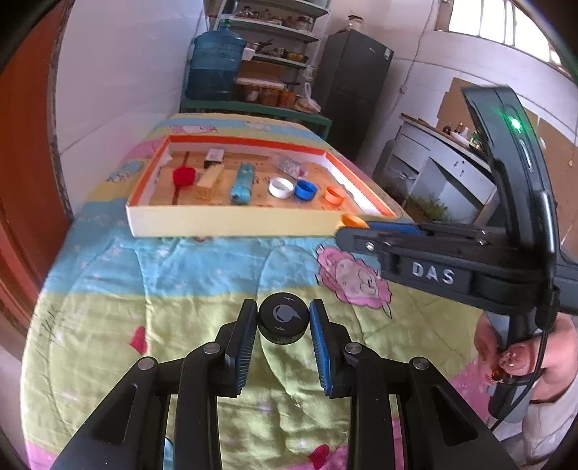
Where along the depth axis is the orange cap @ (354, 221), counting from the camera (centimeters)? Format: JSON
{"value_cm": 18}

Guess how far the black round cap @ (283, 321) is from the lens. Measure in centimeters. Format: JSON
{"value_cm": 11}

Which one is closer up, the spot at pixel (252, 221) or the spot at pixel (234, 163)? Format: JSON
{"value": "spot at pixel (252, 221)"}

